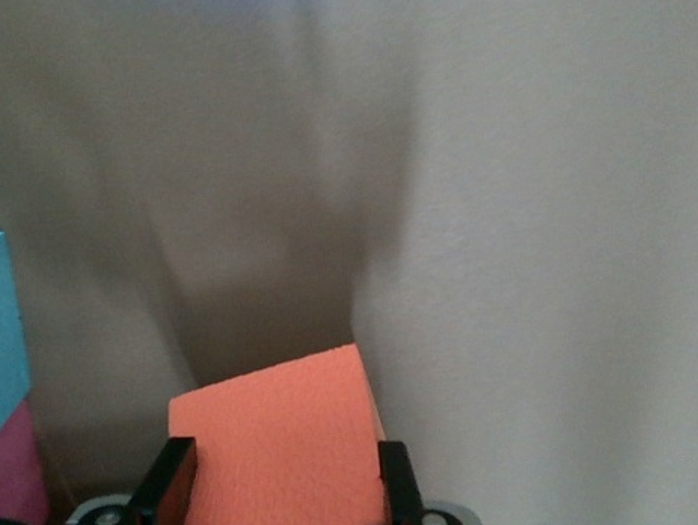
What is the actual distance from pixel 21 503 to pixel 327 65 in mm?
181

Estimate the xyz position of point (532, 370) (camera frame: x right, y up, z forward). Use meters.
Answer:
(0.065, -0.038, 0.210)

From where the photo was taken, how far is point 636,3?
16.7cm

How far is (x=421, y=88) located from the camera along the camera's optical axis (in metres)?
0.171

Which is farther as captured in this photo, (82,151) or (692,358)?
(692,358)

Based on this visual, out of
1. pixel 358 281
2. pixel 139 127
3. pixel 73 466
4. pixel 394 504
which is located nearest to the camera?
pixel 394 504

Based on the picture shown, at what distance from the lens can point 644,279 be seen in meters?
0.200

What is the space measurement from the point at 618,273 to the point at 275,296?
115 mm

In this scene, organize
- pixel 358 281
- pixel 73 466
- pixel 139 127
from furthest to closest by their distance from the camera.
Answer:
pixel 73 466 > pixel 358 281 > pixel 139 127

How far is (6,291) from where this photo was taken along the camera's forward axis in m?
0.181

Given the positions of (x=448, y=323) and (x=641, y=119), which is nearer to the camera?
(x=641, y=119)

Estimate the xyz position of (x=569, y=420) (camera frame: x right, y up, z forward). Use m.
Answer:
(0.082, -0.059, 0.220)

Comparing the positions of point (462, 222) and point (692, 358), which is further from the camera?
point (692, 358)

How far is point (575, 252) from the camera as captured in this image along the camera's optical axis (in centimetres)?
19.4

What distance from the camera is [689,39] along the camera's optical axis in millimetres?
172

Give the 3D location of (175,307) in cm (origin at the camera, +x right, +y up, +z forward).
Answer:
(-5.8, -1.5, 19.1)

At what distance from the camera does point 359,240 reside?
0.614 feet

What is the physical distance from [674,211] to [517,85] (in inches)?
2.69

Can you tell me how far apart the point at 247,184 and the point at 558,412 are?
0.140 metres

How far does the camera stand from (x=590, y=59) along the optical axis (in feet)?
0.563

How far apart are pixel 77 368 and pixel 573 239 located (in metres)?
0.173

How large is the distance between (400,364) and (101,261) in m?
0.106

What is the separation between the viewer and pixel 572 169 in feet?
0.603
